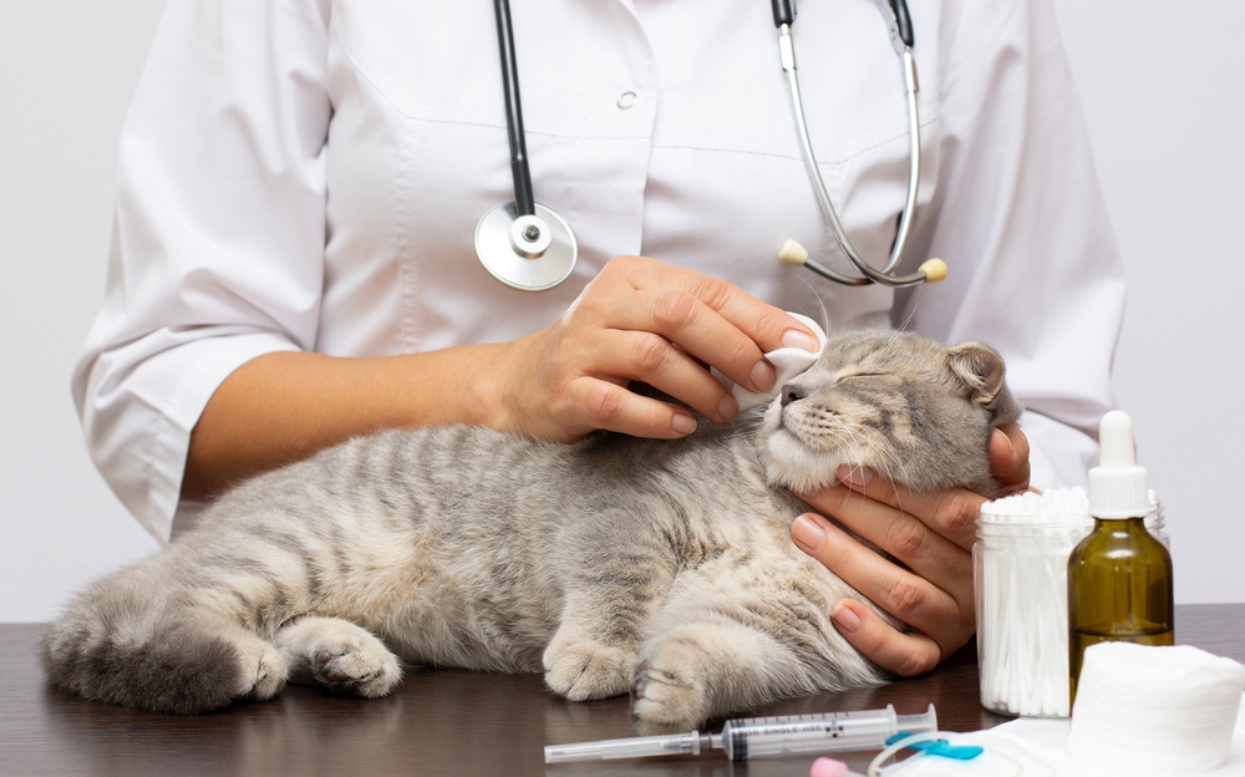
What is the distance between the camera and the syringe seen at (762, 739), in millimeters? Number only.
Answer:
489
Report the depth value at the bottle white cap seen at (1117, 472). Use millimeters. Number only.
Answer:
472
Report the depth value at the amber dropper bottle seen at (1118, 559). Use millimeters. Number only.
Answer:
474
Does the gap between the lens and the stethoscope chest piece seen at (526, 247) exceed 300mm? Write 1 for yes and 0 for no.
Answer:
1
